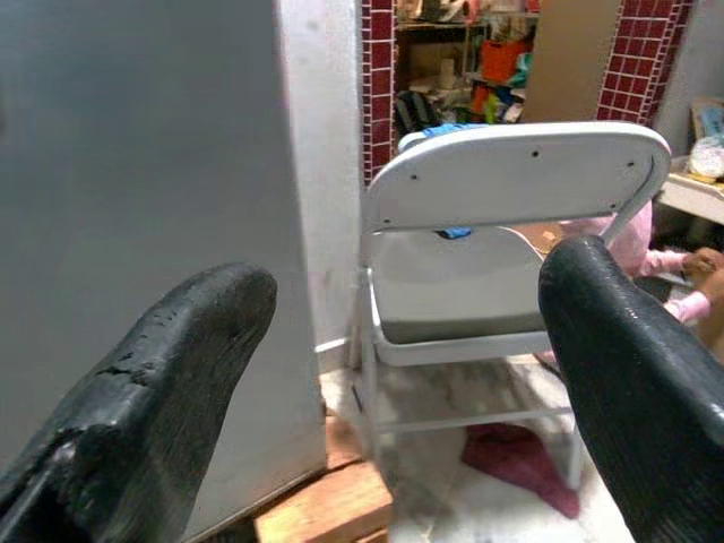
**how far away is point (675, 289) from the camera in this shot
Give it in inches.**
About 50.1 inches

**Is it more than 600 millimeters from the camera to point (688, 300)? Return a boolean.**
True

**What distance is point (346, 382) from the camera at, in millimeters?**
About 1205 millimeters

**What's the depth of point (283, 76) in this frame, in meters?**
About 0.484 meters

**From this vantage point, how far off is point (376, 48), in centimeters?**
About 90.5 centimeters

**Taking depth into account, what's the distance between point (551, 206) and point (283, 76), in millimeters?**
About 429 millimeters

